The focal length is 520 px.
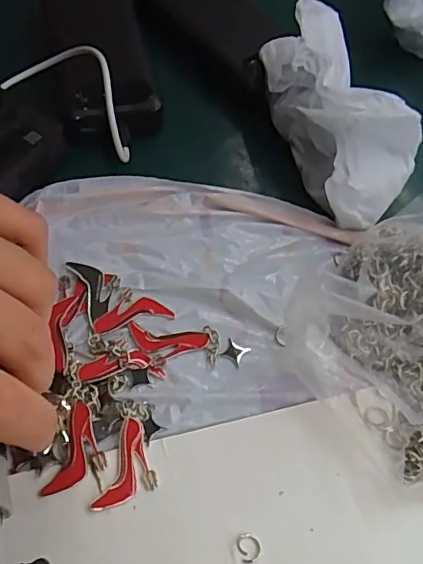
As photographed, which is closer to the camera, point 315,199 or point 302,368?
point 302,368

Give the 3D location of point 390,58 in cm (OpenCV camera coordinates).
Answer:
(17.1, -21.5, 51.9)

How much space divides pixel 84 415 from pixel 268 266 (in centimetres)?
14.5

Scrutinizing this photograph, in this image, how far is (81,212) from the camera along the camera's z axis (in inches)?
13.11

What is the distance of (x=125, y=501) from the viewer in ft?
0.813

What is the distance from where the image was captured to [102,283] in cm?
30.9

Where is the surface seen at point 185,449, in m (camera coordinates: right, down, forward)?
(-0.013, 0.087, 0.267)

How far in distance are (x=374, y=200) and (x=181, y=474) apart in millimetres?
203

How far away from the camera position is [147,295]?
312 millimetres

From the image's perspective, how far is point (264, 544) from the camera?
246 mm

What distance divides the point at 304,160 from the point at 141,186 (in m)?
0.116

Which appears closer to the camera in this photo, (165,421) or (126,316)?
(165,421)

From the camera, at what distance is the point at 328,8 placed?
0.350m

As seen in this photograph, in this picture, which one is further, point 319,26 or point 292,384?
point 319,26

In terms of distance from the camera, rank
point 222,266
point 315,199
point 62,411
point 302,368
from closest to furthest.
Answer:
point 62,411 → point 302,368 → point 222,266 → point 315,199

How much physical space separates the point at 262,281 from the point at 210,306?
0.037 m

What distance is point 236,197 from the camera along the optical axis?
34.6 cm

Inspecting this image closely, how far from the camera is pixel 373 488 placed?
0.266m

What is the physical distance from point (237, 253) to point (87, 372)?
0.121m

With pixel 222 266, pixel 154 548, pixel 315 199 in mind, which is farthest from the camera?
pixel 315 199

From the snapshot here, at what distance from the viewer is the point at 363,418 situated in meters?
0.284

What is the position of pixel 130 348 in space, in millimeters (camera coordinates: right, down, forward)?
(-46, 38, 291)

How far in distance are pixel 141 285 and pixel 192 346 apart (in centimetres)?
5.1
